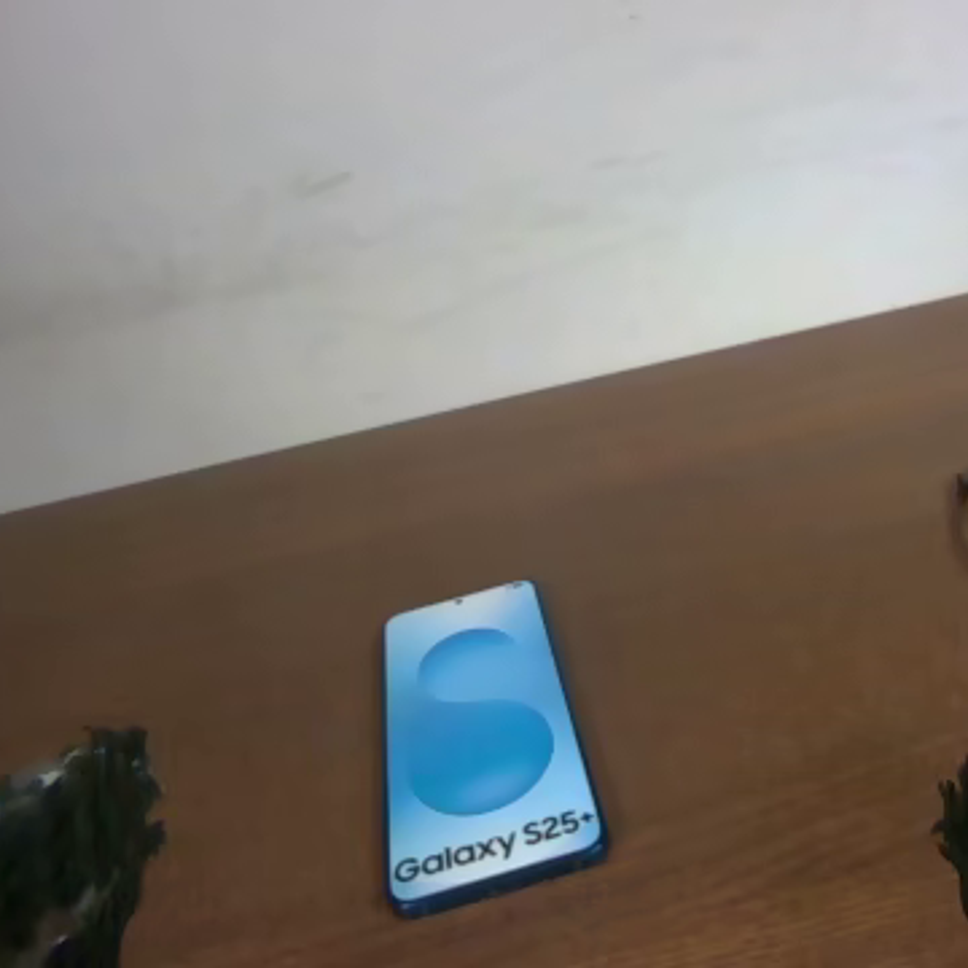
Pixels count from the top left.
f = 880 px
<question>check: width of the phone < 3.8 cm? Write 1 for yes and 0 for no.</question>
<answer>0</answer>
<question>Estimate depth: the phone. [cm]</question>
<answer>30.0 cm</answer>
